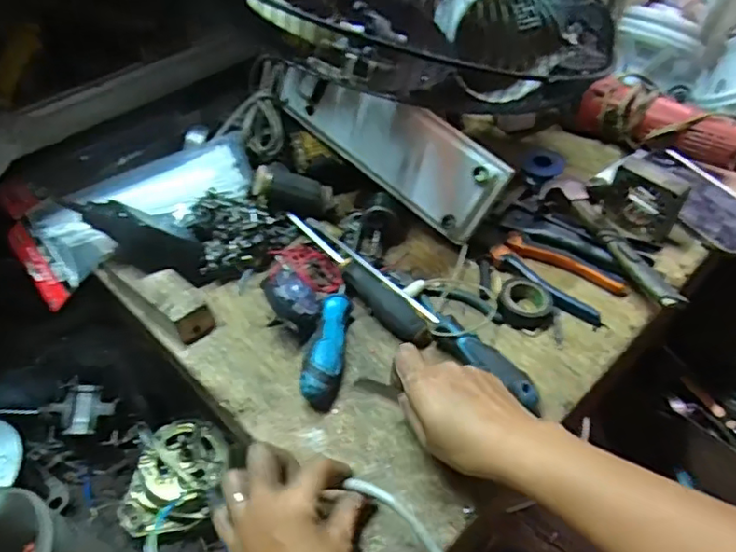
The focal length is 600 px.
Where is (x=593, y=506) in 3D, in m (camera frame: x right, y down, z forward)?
(0.136, 0.139, 0.361)

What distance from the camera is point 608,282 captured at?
2.038 ft

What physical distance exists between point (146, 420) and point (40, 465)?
0.141 m

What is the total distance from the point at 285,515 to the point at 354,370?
0.576 ft

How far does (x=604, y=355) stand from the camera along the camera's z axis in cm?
57.0

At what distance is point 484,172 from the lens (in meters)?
0.600

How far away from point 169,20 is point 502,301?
541mm

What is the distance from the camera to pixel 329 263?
629 millimetres

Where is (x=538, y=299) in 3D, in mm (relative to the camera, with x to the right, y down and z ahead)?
(171, 24, 602)

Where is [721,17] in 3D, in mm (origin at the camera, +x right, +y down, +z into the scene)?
(512, -375, 867)

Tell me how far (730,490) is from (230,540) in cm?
62.9

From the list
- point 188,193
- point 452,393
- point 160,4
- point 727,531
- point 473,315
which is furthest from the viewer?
point 160,4

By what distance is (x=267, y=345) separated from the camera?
582 millimetres

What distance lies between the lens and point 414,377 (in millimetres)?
455

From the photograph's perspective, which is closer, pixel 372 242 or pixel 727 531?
pixel 727 531

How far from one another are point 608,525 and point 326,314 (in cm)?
30.4

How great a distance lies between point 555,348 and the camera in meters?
0.571

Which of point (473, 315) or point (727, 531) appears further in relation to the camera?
point (473, 315)

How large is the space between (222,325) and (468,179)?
28.6 centimetres

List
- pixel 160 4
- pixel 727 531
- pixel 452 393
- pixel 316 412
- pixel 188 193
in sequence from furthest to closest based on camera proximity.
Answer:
1. pixel 160 4
2. pixel 188 193
3. pixel 316 412
4. pixel 452 393
5. pixel 727 531

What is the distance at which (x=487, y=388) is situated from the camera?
1.437ft

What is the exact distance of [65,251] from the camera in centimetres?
62.4

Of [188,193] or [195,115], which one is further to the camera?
[195,115]
